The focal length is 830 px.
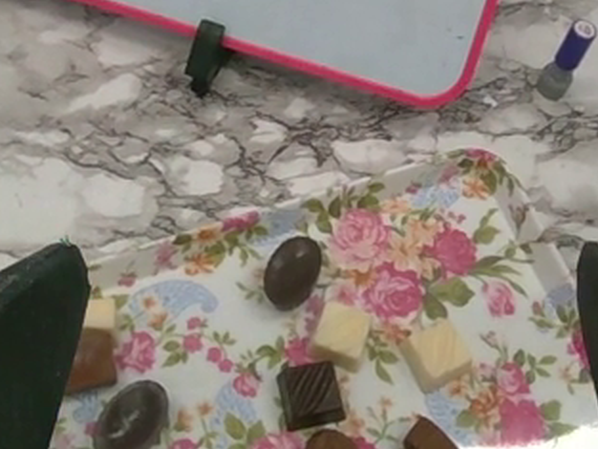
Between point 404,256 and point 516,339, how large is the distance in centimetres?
6.9

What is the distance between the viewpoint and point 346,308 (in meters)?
0.391

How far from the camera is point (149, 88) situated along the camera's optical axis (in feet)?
1.509

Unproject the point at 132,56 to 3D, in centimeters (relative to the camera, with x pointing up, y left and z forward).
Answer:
(9.5, 9.2, 46.8)

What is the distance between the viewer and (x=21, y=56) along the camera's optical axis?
463 mm

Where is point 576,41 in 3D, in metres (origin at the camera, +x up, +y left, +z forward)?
(0.100, -0.152, 0.436)

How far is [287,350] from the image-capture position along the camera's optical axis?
39.6 centimetres

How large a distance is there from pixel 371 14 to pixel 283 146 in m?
0.085

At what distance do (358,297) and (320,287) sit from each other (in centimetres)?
1.9

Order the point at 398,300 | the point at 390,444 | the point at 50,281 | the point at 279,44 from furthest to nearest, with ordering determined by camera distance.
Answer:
1. the point at 279,44
2. the point at 398,300
3. the point at 390,444
4. the point at 50,281

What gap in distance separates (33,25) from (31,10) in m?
0.011

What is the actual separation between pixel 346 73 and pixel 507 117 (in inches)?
4.04

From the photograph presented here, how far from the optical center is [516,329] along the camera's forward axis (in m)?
0.409

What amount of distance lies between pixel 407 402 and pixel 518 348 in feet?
0.206

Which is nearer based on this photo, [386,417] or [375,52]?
[386,417]

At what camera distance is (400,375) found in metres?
0.395

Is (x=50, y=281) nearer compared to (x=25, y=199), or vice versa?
(x=50, y=281)

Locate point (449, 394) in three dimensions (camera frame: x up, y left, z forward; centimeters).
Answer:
(-7.9, -7.2, 39.2)

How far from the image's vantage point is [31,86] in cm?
45.4

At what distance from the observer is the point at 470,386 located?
0.395 m

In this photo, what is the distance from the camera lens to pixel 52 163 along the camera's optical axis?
0.435 meters

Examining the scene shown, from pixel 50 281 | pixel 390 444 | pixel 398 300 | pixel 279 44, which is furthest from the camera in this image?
pixel 279 44
